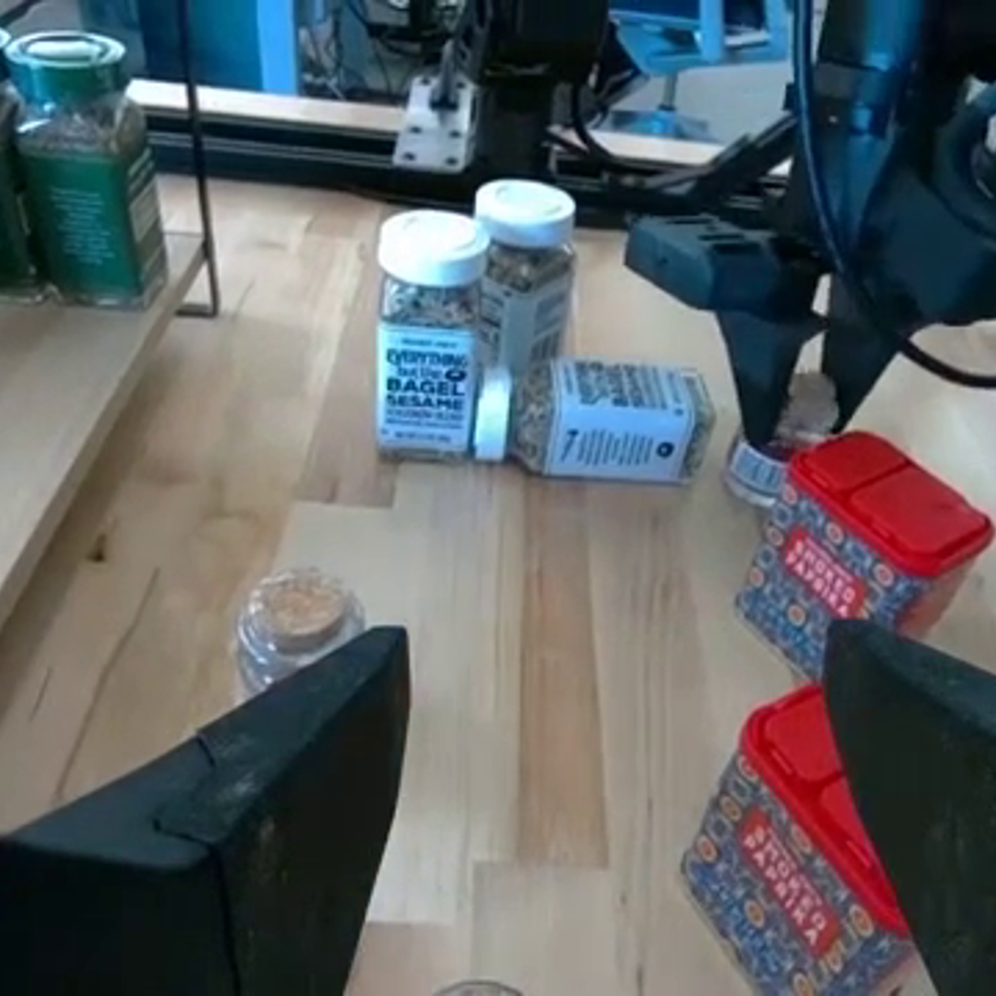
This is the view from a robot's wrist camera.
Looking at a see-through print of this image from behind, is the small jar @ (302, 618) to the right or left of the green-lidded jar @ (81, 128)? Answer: left
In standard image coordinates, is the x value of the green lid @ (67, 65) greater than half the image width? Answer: no
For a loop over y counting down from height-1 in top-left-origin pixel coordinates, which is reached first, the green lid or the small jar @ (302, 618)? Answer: the small jar
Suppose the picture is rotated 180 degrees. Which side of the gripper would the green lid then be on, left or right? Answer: right
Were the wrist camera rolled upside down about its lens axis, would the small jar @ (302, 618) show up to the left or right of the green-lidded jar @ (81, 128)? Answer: left
